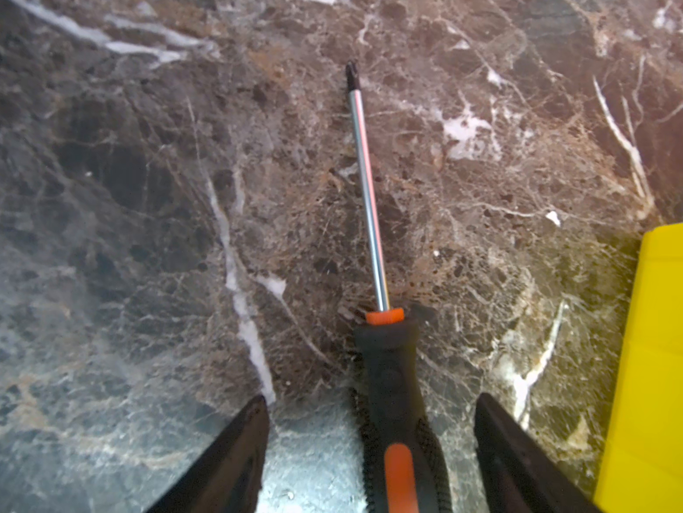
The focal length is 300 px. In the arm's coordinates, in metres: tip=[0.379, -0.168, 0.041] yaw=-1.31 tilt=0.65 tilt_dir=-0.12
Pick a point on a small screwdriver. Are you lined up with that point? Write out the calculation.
Small screwdriver: at (387, 351)
Going straight down, the gripper lands at: (350, 385)
Offset right in the image: about 0.009 m
Offset up in the image: about 0.016 m
Image right, in the arm's axes = (cos(yaw), sin(yaw)) = (cos(-1.31), sin(-1.31)) = (0.258, -0.966)
Image up, in the arm's axes = (-sin(yaw), cos(yaw)) = (0.966, 0.258)
Move = offset right * image right + offset up * image up = 0.009 * (0.258, -0.966) + 0.016 * (0.966, 0.258) = (0.018, -0.005) m
Target = tip + move = (0.379, -0.168) + (0.018, -0.005) = (0.397, -0.173) m
Distance to move = sqrt(0.018^2 + (-0.005)^2) = 0.019 m
Lined up (within 0.02 m)? 0.019 < 0.02, so yes
